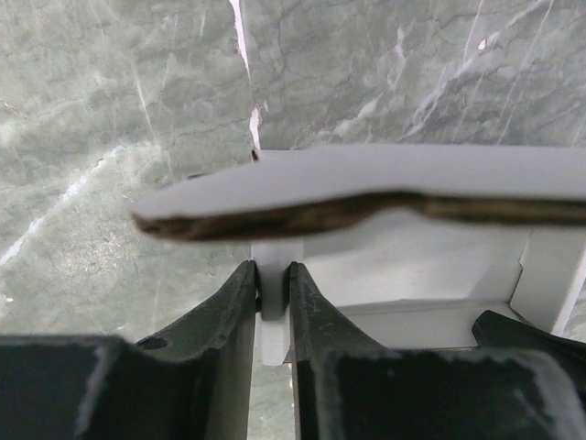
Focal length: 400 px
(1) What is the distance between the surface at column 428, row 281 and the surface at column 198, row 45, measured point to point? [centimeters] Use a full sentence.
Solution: The Euclidean distance from the surface at column 428, row 281 to the surface at column 198, row 45 measures 13.3 cm.
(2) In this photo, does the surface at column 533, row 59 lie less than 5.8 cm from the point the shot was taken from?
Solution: nope
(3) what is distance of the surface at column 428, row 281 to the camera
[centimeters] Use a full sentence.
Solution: The z-distance from the camera to the surface at column 428, row 281 is 17.6 cm.
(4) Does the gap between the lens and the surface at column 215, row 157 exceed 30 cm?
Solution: nope
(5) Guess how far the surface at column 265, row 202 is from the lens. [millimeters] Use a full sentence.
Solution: The distance from the camera to the surface at column 265, row 202 is 138 mm.
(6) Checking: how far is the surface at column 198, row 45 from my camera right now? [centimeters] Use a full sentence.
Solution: From the viewpoint of this photo, the surface at column 198, row 45 is 12.7 cm away.
